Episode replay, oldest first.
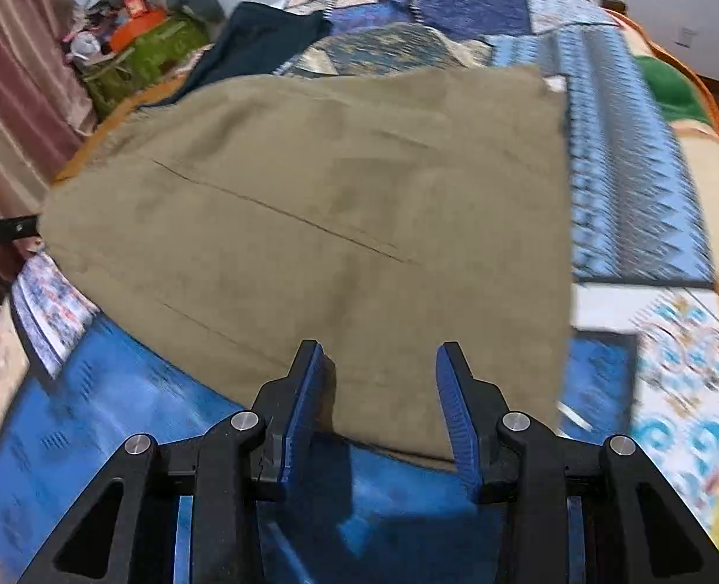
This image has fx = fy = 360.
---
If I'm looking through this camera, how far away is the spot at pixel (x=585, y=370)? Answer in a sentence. The camera sees the spot at pixel (x=585, y=370) at a depth of 12 cm.
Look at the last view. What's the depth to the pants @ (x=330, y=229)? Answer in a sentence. The estimated depth of the pants @ (x=330, y=229) from the camera is 16 cm.
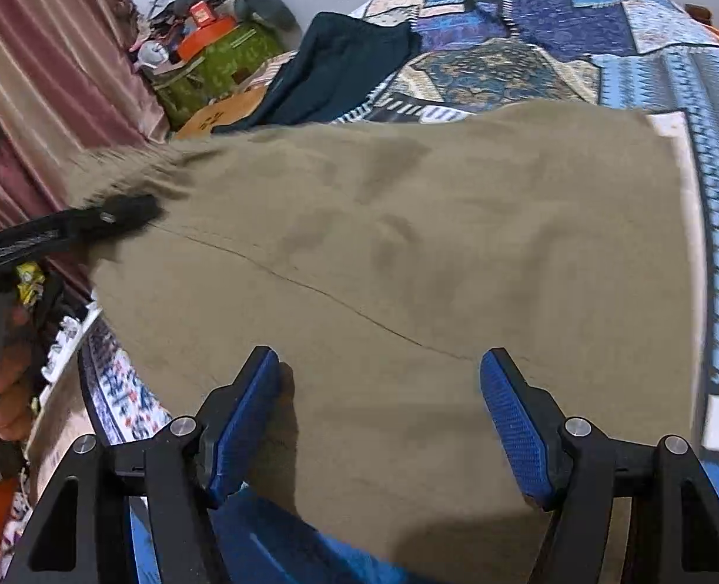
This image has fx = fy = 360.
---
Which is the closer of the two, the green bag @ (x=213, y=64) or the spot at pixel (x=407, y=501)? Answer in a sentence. When the green bag @ (x=213, y=64) and the spot at pixel (x=407, y=501) are compared by distance to the camera, the closer is the spot at pixel (x=407, y=501).
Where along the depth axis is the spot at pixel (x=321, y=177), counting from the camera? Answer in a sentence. Measured from the camera, the spot at pixel (x=321, y=177) is 20 cm away.
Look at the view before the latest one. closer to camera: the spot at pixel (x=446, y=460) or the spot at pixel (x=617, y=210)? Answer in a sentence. Weighing the spot at pixel (x=446, y=460) against the spot at pixel (x=617, y=210) for camera distance, the nearer is the spot at pixel (x=446, y=460).
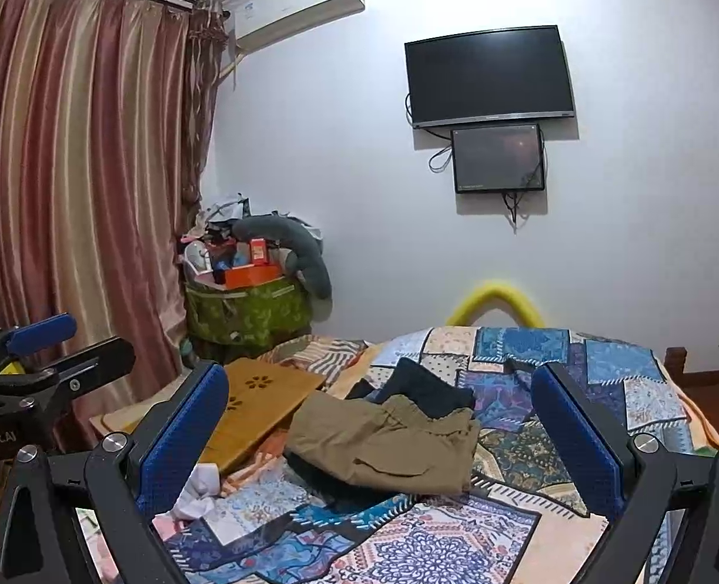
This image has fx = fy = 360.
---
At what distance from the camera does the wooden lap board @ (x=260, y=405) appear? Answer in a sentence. The wooden lap board @ (x=260, y=405) is at a depth of 86 cm.
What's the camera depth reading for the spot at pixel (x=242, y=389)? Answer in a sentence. The spot at pixel (x=242, y=389) is at a depth of 94 cm.
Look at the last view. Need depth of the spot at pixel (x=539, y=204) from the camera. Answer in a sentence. The picture puts the spot at pixel (x=539, y=204) at a depth of 140 cm.
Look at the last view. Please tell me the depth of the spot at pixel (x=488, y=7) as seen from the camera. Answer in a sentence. Seen from the camera, the spot at pixel (x=488, y=7) lies at a depth of 122 cm.
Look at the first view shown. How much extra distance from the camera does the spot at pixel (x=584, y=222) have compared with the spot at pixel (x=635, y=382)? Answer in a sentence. The difference in camera distance, the spot at pixel (x=584, y=222) minus the spot at pixel (x=635, y=382), is 6 cm.
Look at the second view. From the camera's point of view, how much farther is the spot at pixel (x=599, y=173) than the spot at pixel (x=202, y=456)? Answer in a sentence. The spot at pixel (x=599, y=173) is farther from the camera than the spot at pixel (x=202, y=456) by 10 cm.
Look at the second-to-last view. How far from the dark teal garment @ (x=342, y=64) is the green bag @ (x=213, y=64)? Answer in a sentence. The distance of the green bag @ (x=213, y=64) from the dark teal garment @ (x=342, y=64) is about 118 cm.
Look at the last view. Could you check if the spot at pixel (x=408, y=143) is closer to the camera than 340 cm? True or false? True.
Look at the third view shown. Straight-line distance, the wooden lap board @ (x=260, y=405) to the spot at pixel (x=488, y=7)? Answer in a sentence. The real-world distance between the wooden lap board @ (x=260, y=405) and the spot at pixel (x=488, y=7) is approximately 184 cm.
